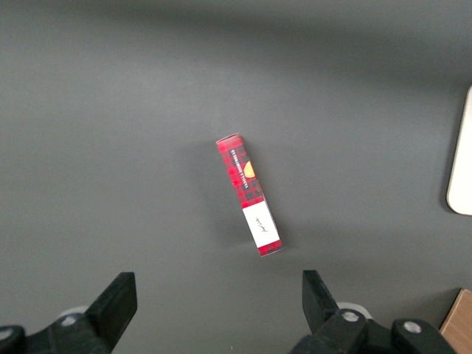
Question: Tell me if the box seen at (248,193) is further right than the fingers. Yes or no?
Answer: Yes

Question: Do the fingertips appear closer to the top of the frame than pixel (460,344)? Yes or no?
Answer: Yes

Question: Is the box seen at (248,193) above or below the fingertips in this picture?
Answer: Above

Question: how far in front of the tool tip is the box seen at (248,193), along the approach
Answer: About 32.4cm

